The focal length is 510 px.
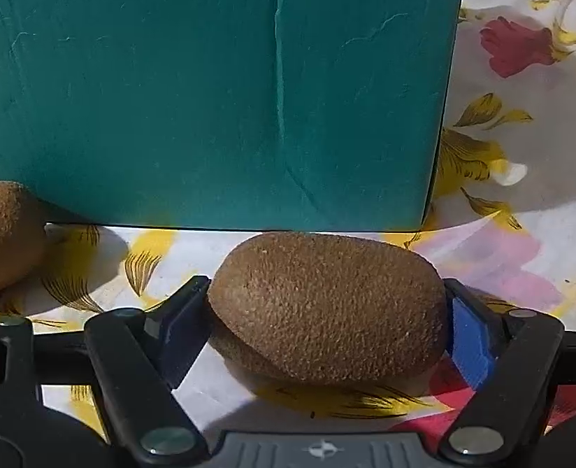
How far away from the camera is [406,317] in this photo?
0.126 metres

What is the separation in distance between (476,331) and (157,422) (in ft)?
0.219

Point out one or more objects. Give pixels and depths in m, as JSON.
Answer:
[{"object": "teal box", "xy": [148, 70], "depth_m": 0.144}, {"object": "brown kiwi", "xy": [330, 308], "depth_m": 0.126}]

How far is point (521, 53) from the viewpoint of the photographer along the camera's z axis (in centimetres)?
29.4

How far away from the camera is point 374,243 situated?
14.2 centimetres

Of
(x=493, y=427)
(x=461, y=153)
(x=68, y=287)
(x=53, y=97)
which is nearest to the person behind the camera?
(x=493, y=427)

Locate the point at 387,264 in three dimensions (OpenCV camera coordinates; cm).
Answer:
(2.6, 0.8, 13.4)

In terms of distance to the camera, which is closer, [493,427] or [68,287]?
[493,427]

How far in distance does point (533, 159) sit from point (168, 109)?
16.3 centimetres

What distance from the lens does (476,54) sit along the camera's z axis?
29.3cm

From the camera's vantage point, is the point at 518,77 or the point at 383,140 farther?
the point at 518,77

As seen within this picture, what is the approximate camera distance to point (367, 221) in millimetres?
187

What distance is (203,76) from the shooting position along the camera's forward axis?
146 millimetres

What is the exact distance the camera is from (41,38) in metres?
0.136

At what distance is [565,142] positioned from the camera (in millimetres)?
227

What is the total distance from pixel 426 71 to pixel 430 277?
0.060 metres

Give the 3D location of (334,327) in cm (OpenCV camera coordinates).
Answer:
(1.1, 2.3, 12.4)

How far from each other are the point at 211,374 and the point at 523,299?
0.345 feet
